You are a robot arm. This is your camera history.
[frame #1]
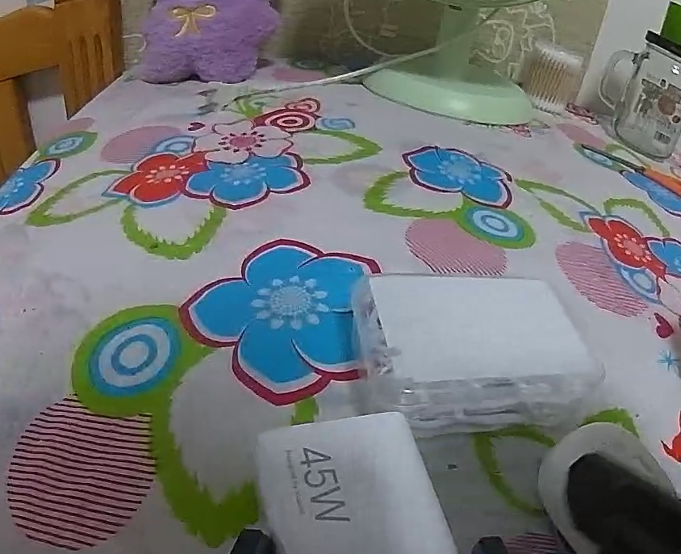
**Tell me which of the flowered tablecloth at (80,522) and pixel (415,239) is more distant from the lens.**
pixel (415,239)

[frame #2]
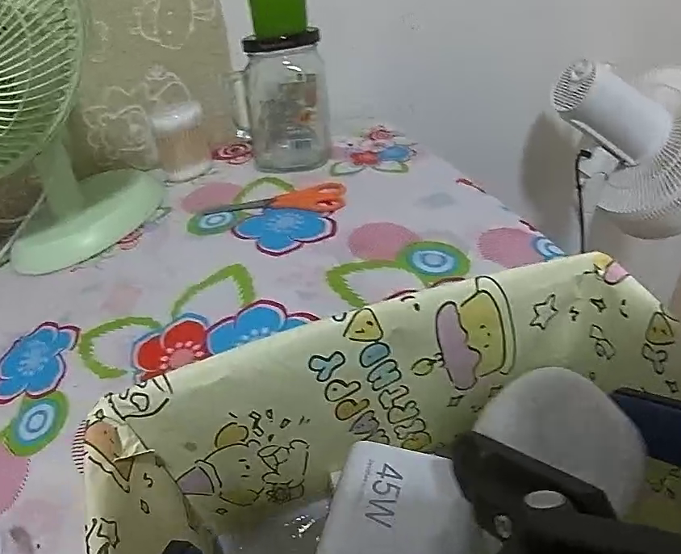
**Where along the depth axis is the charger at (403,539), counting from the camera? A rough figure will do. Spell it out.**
twelve centimetres

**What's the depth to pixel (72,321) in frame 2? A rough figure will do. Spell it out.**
thirty-four centimetres

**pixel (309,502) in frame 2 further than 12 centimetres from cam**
yes

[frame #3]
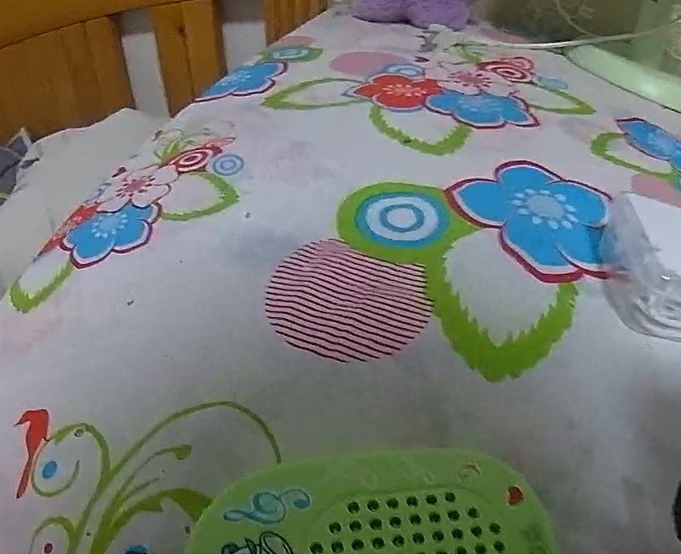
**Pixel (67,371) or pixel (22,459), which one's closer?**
pixel (22,459)

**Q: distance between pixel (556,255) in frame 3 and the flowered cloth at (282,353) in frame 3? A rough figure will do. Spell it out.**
twelve centimetres

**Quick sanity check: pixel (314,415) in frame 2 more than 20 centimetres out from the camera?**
no

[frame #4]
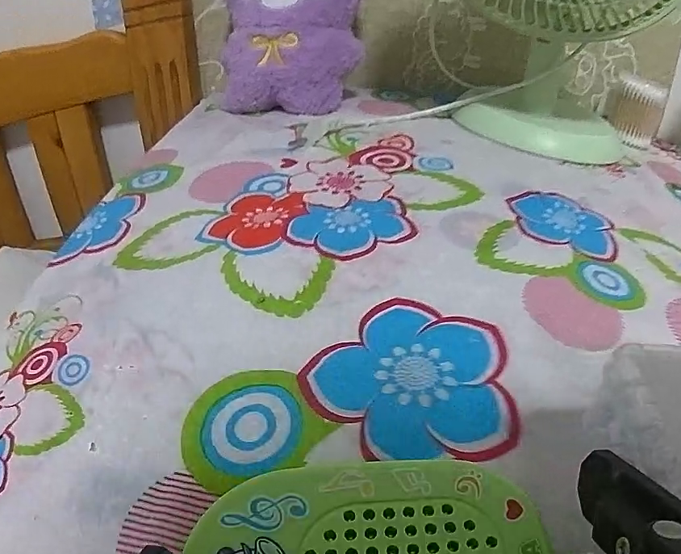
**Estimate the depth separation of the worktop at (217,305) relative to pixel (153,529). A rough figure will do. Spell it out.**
nine centimetres

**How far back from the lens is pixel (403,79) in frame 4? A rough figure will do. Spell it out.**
fifty-five centimetres

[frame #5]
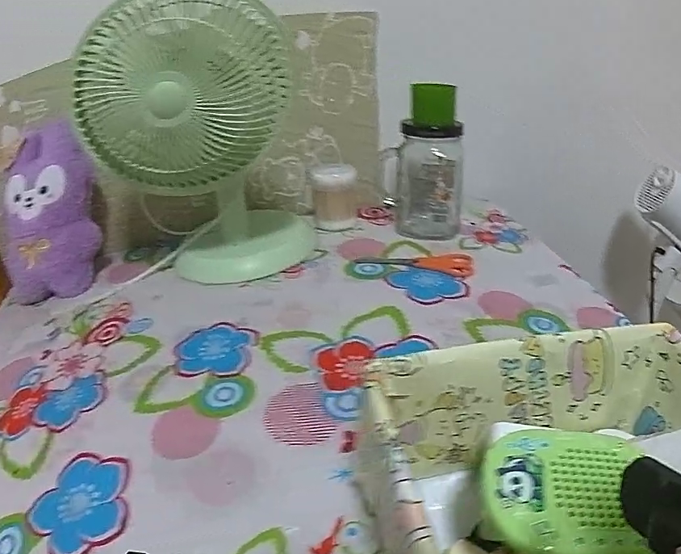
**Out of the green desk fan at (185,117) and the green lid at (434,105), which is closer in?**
the green desk fan

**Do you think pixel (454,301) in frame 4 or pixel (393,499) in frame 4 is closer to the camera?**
pixel (393,499) in frame 4

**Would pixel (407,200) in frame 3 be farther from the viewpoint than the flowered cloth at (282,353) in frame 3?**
yes

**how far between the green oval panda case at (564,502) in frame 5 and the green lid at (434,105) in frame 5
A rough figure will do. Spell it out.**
forty-six centimetres

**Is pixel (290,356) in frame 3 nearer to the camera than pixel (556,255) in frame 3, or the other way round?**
pixel (290,356) in frame 3

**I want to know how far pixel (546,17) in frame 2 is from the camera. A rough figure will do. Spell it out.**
sixty-five centimetres

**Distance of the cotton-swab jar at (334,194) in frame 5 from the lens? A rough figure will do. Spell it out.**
sixty-three centimetres

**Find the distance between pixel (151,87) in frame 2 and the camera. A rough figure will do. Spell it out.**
fifty-three centimetres

